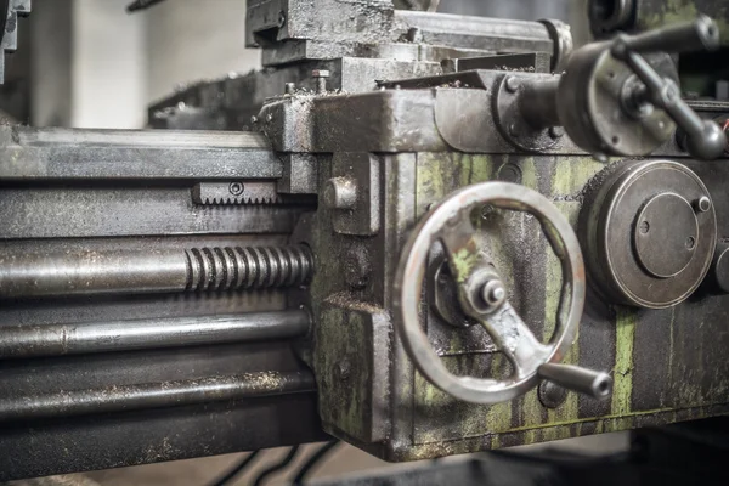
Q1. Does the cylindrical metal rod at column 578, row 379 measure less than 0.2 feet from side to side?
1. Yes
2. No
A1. 1

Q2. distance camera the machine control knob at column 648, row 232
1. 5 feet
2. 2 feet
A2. 1

